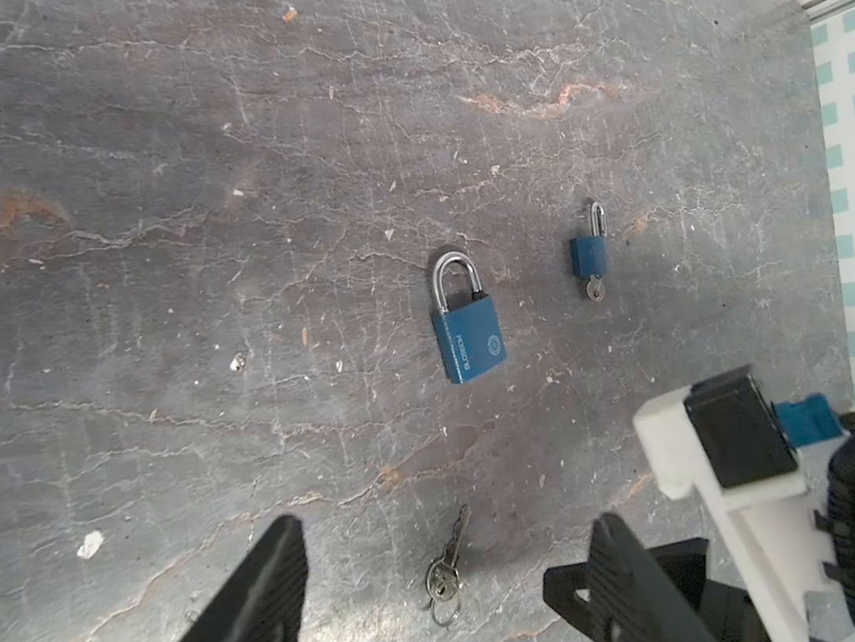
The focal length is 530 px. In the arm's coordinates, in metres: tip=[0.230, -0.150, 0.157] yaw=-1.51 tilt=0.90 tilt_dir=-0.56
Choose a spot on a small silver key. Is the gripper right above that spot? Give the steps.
Small silver key: pixel (446, 567)
Spot straight below the gripper: (215, 454)
Error right in the picture: about 0.117 m
Error up in the picture: about -0.059 m
Picture right, in the arm's axes = (cos(yaw), sin(yaw)) = (cos(-1.51), sin(-1.51)) = (0.061, -0.998)
Picture up, in the arm's axes = (-sin(yaw), cos(yaw)) = (0.998, 0.061)
Move = error right * picture right + error up * picture up = 0.117 * (0.061, -0.998) + (-0.059) * (0.998, 0.061) = (-0.052, -0.120) m
Target = tip + move = (0.230, -0.150) + (-0.052, -0.120) = (0.178, -0.270) m
Distance to move = sqrt((-0.052)^2 + (-0.120)^2) = 0.131 m
Lined up (within 0.02 m)? 0.131 >= 0.02, so no
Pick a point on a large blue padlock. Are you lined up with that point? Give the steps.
Large blue padlock: pixel (467, 330)
Spot straight below the gripper: (215, 454)
Error right in the picture: about 0.118 m
Error up in the picture: about 0.051 m
Picture right, in the arm's axes = (cos(yaw), sin(yaw)) = (cos(-1.51), sin(-1.51)) = (0.061, -0.998)
Picture up, in the arm's axes = (-sin(yaw), cos(yaw)) = (0.998, 0.061)
Move = error right * picture right + error up * picture up = 0.118 * (0.061, -0.998) + 0.051 * (0.998, 0.061) = (0.058, -0.115) m
Target = tip + move = (0.230, -0.150) + (0.058, -0.115) = (0.288, -0.265) m
Distance to move = sqrt(0.058^2 + (-0.115)^2) = 0.129 m
Lined up (within 0.02 m)? 0.129 >= 0.02, so no
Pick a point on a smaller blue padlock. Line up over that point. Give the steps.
Smaller blue padlock: pixel (588, 256)
Spot straight below the gripper: (215, 454)
Error right in the picture: about 0.227 m
Error up in the picture: about 0.101 m
Picture right, in the arm's axes = (cos(yaw), sin(yaw)) = (cos(-1.51), sin(-1.51)) = (0.061, -0.998)
Picture up, in the arm's axes = (-sin(yaw), cos(yaw)) = (0.998, 0.061)
Move = error right * picture right + error up * picture up = 0.227 * (0.061, -0.998) + 0.101 * (0.998, 0.061) = (0.115, -0.220) m
Target = tip + move = (0.230, -0.150) + (0.115, -0.220) = (0.345, -0.370) m
Distance to move = sqrt(0.115^2 + (-0.220)^2) = 0.248 m
Lined up already (within 0.02 m)? 0.248 >= 0.02, so no
